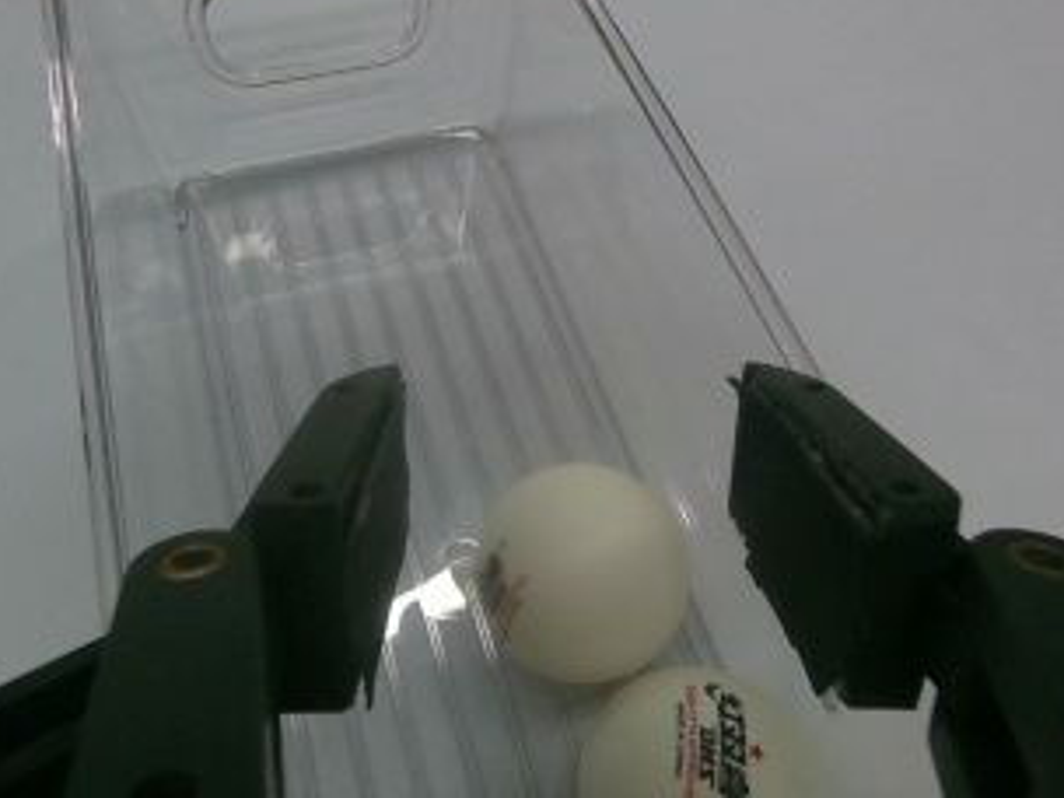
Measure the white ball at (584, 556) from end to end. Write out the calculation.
Actual size ≈ 3.9 cm
Edges: (584, 463), (584, 680)
Size in pixels = 680 - 463 = 217 px
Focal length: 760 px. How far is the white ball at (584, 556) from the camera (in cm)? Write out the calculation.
Distance from the camera = focal length · actual size / size in pixels = 760 · 3.9 / 217 = 13.7 cm
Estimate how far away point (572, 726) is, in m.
0.16
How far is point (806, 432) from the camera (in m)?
0.08
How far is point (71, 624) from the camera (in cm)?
15.9
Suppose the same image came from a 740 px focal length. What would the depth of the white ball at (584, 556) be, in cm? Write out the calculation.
Distance from the camera = focal length · actual size / size in pixels = 740 · 3.9 / 217 = 13.3 cm
